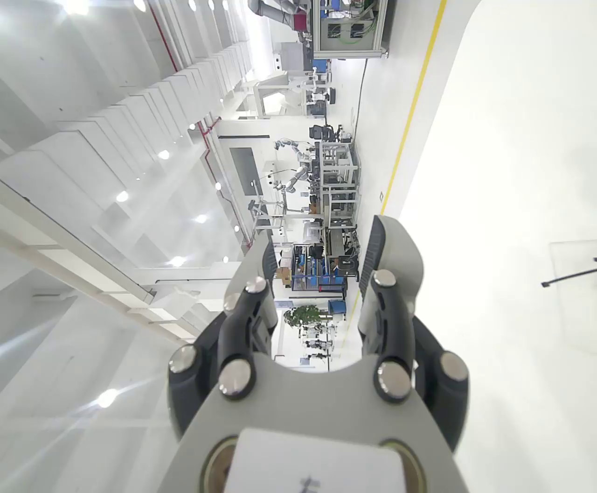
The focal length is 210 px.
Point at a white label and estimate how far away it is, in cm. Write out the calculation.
Location: (270, 461)
Opposite edges: (232, 460), (400, 460)
Apparent size = 400 − 232 = 168 px
Real size ≈ 3.5 cm
Distance from the camera = focal length × real size ÷ apparent size = 210 × 3.5 ÷ 168 = 4.4 cm
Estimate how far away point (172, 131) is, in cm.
344.4
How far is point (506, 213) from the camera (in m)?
0.286
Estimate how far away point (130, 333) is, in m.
4.495
